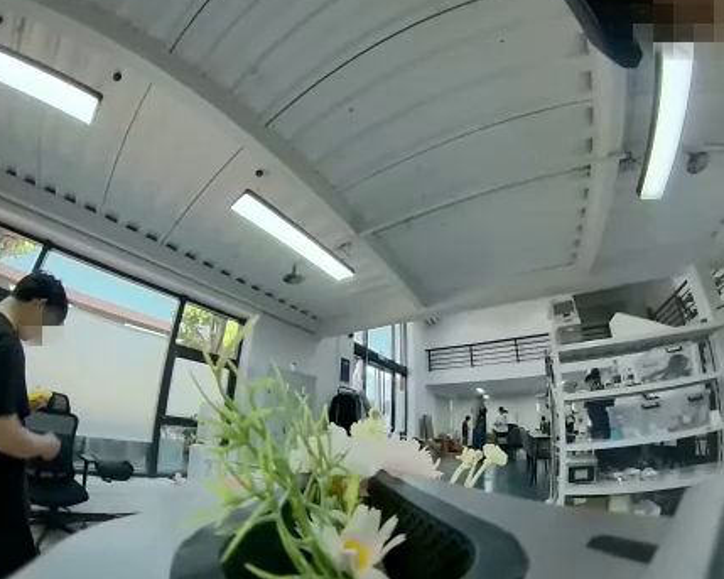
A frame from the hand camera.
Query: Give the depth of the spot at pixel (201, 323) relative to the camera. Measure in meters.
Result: 2.883 m.
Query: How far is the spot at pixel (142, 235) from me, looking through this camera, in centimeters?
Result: 218.9 cm.
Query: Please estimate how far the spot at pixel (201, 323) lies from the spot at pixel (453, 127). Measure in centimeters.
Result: 328.5 cm.
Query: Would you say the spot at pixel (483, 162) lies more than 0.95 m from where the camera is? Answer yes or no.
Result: Yes.
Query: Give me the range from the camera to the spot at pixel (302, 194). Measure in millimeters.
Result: 1754 mm.
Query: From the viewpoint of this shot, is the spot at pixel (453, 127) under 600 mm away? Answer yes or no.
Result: No.
